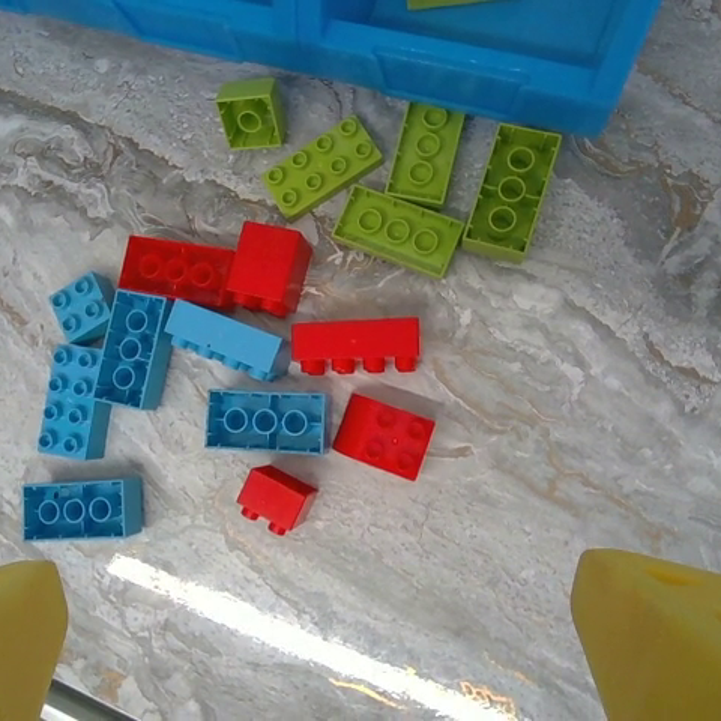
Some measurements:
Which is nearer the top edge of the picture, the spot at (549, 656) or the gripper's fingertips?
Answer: The gripper's fingertips.
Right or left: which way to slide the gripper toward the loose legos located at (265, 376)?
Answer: Left.
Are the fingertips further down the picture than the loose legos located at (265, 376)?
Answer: Yes.
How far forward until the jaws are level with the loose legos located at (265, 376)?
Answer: 8 inches.
